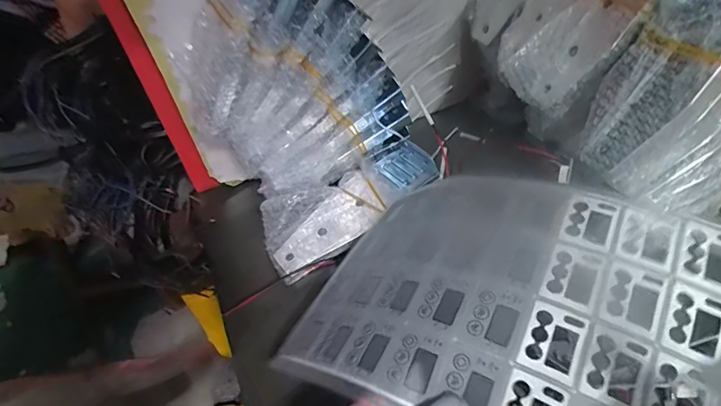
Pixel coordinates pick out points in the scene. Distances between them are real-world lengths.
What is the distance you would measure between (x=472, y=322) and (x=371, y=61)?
10.08 inches

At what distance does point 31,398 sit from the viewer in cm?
117.4

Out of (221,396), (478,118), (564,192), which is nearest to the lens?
(564,192)

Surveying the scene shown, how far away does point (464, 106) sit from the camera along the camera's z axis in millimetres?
577

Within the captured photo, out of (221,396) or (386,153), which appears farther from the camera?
(221,396)

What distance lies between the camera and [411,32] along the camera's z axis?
1.521 ft

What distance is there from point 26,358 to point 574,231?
1645mm

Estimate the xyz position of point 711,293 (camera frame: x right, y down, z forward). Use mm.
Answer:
(194, 50, 245)

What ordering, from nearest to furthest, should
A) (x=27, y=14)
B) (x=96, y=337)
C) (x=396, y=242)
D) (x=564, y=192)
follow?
(x=564, y=192) < (x=396, y=242) < (x=27, y=14) < (x=96, y=337)

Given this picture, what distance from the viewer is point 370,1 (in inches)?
16.42

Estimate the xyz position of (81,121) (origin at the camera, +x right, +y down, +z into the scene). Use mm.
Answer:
(-371, -107, 589)

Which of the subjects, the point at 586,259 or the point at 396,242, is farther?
the point at 396,242

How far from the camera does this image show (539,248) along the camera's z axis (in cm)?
27.6

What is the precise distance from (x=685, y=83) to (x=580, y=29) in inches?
3.72

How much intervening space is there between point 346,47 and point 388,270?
19.3cm

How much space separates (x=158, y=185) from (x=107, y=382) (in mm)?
958

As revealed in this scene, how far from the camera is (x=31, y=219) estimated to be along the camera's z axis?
0.97m

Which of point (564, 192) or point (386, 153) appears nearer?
point (564, 192)

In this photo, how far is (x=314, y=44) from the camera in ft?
1.20

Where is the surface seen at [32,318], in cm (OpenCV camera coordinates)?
(-104.5, 36.8, 141.2)

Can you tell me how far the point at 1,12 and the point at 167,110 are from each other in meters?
0.80

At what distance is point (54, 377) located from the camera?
1205 millimetres

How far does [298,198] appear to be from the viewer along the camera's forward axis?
1.449 ft
